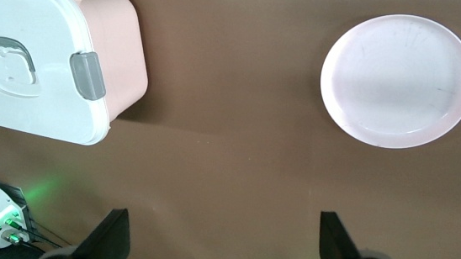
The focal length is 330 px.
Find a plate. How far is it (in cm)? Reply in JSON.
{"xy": [397, 77], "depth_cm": 42.9}
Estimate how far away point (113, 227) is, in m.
0.132
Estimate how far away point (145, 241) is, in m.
0.808
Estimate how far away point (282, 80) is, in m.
0.497
